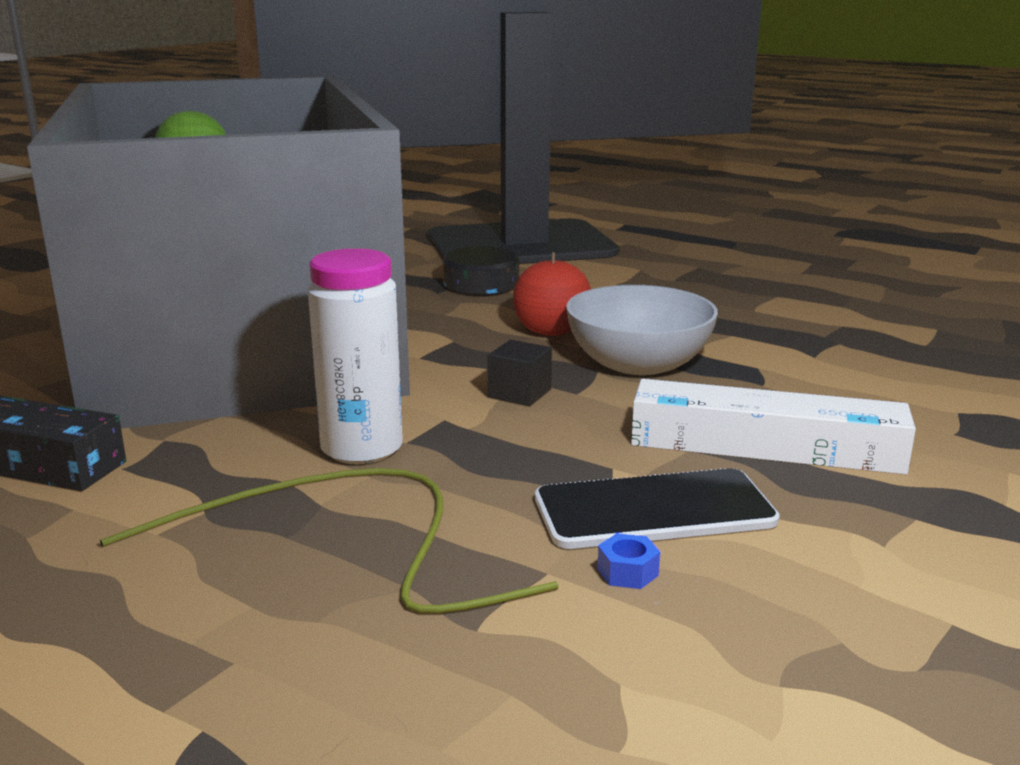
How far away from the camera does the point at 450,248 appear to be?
1.24m

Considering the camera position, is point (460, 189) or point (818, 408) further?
point (460, 189)

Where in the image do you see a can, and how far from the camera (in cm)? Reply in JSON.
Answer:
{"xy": [480, 271], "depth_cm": 108.0}

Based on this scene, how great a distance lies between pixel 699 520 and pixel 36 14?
3673 mm

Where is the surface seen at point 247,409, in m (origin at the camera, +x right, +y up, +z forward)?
(-0.212, -0.022, 0.814)

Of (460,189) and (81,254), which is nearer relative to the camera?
(81,254)

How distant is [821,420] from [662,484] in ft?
0.42

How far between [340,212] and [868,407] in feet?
1.38

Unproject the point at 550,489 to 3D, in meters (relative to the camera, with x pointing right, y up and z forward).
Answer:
(0.027, -0.072, 0.686)

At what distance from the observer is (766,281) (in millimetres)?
1146

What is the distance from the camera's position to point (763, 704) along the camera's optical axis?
50.2cm

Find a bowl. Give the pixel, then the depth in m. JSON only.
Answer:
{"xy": [641, 317], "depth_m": 0.959}

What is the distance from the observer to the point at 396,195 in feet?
2.57

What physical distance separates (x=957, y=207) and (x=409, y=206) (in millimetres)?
805

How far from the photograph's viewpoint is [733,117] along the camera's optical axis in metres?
1.29

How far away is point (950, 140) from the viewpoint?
6.598 ft

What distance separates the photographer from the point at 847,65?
336.8cm

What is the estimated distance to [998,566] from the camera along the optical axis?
0.61m

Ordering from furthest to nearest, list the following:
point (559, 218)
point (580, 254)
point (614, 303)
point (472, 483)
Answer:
point (559, 218) → point (580, 254) → point (614, 303) → point (472, 483)
